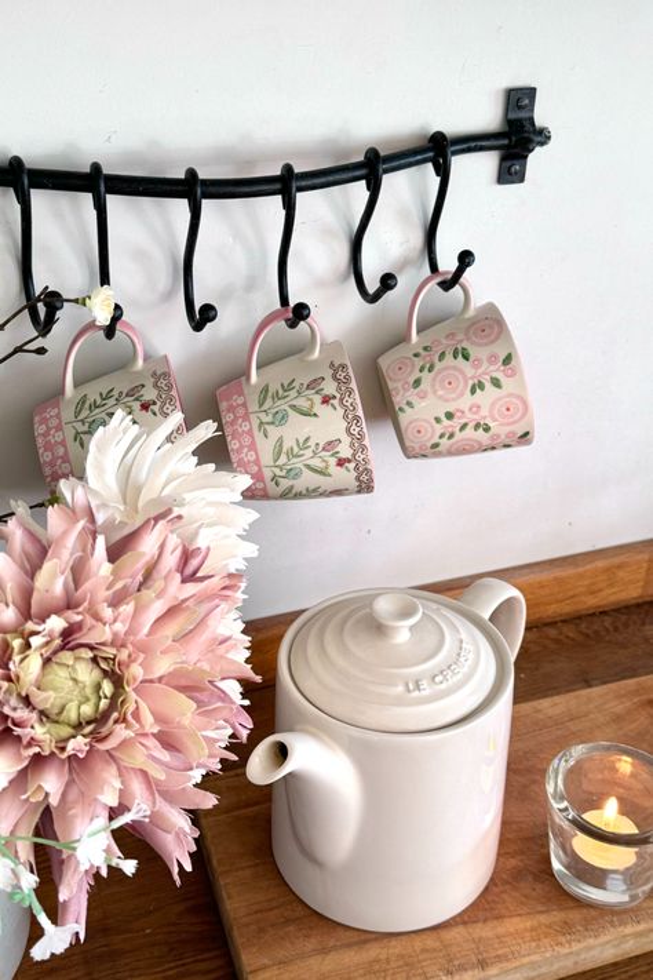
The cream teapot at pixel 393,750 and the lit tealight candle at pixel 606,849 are 149 mm apart.
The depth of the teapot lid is 817 mm.
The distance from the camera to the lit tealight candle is 855 mm.
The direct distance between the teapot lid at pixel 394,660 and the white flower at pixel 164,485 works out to 161 mm.
